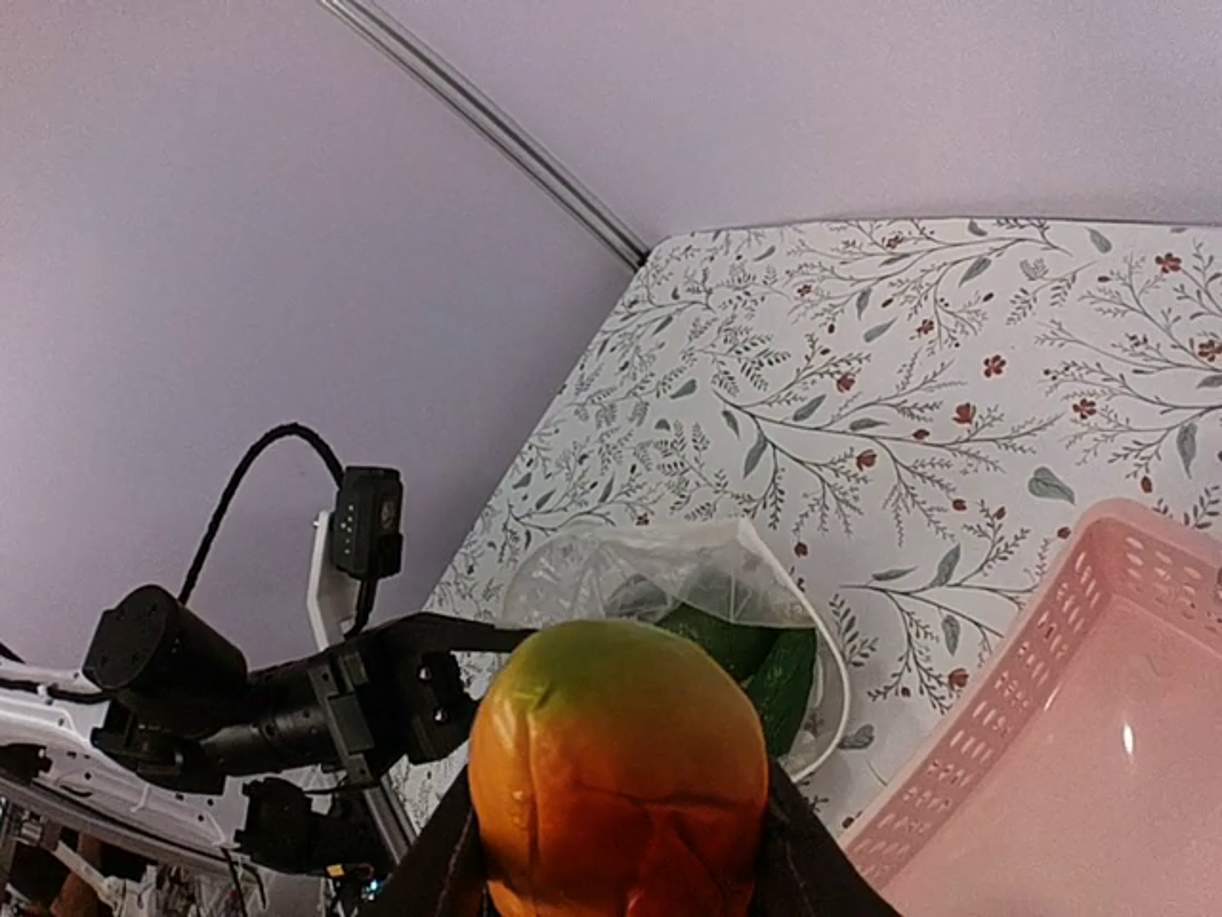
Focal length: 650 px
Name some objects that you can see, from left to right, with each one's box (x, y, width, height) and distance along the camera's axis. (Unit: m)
- green cucumber: [657, 604, 120, 78]; 0.315 m
- green cucumber: [747, 629, 72, 129]; 0.303 m
- pink plastic basket: [842, 501, 380, 416]; 0.222 m

